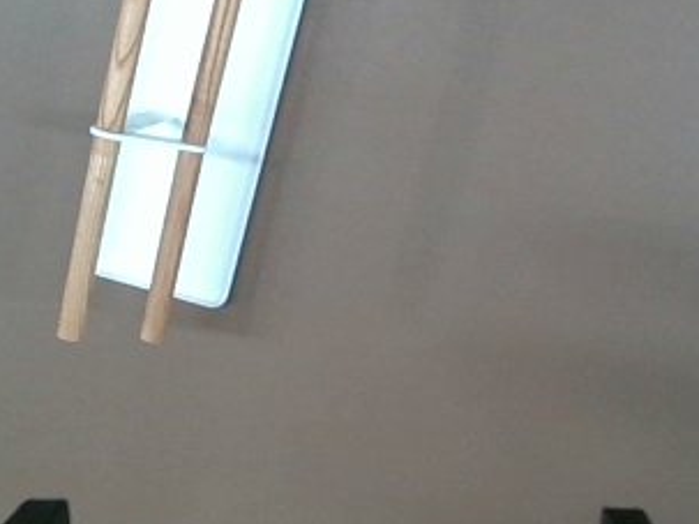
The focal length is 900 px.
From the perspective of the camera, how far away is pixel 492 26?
0.575m

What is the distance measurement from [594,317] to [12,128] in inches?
16.51

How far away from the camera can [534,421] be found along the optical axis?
2.070ft

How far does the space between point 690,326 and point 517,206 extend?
0.479ft

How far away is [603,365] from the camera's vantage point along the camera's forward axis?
0.618m

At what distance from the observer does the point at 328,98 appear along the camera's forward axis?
59.5 cm

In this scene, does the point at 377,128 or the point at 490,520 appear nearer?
the point at 377,128

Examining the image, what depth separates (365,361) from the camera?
0.632m

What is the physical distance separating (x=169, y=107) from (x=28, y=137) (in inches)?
4.04

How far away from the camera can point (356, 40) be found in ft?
1.920

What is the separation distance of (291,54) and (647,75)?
0.235 metres

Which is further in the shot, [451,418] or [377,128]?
[451,418]

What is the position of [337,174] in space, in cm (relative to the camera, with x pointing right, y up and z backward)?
(-0.7, 6.0, -60.6)

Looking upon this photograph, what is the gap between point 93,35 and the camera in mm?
600

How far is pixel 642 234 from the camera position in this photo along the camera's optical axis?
596 mm

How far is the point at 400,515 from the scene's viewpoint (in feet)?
2.150

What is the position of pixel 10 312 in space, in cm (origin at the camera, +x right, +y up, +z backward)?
(-24.0, -3.5, -64.8)

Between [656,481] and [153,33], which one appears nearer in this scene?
[153,33]

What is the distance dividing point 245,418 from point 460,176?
0.231m

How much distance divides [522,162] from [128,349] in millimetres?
306

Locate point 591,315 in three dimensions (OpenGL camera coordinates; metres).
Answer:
(0.167, -0.036, -0.611)
